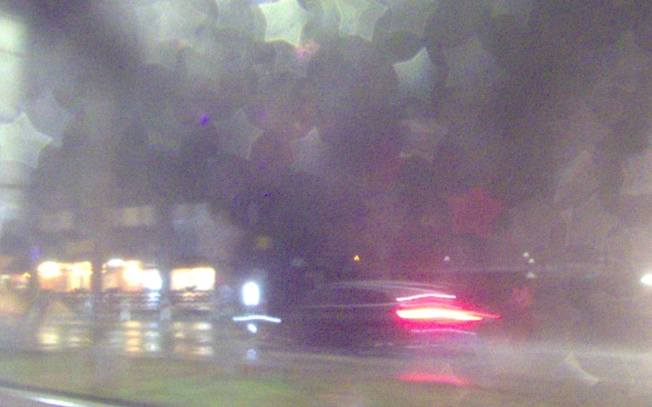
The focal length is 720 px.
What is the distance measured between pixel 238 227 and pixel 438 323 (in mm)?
24213

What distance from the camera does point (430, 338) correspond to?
13.1 meters

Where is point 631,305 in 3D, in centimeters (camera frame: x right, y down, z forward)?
(2061, 684, 5053)

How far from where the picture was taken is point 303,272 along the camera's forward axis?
43135mm

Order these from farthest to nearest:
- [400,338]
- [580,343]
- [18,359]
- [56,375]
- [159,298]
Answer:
[159,298] > [580,343] > [400,338] > [18,359] > [56,375]

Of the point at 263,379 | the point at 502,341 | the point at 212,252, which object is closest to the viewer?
the point at 263,379

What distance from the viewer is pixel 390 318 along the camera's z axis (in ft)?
43.9

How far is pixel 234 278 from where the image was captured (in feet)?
119

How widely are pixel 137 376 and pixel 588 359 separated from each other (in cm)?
755

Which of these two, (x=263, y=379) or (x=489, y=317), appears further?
(x=489, y=317)

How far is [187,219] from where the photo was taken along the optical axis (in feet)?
123

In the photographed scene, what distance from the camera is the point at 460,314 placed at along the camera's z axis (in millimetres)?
12642

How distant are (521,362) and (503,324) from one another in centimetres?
70

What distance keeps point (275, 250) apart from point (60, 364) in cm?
2938

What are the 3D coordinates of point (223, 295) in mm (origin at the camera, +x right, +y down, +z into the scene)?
(-4834, 4209, 33302)

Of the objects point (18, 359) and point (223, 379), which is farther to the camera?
point (18, 359)

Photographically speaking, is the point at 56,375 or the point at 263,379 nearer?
the point at 263,379

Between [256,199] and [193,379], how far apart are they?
29605 mm

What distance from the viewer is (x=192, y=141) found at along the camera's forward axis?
236 cm

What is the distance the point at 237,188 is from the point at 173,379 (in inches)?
1101

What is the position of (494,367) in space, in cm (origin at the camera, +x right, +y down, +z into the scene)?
(278, 265, 1203)

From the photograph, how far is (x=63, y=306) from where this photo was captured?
35.8 m

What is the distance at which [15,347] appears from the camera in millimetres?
13275
